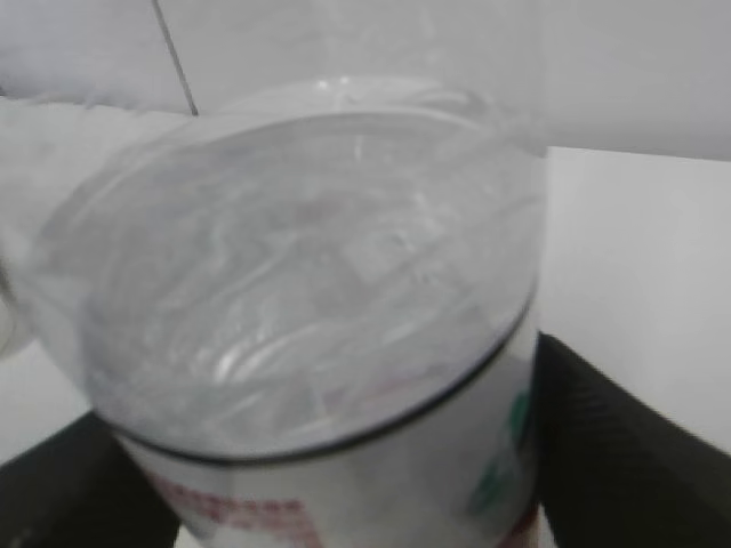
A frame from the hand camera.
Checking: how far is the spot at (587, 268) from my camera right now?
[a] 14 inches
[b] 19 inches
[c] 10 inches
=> [c]
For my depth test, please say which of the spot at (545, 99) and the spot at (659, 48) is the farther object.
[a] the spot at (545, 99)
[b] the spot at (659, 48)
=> [a]
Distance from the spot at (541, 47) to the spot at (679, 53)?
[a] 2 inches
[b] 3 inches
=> [b]
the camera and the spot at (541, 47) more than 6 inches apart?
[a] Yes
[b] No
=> [a]
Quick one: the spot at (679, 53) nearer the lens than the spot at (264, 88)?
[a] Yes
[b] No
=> [a]
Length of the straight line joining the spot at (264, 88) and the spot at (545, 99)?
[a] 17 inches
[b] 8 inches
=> [b]
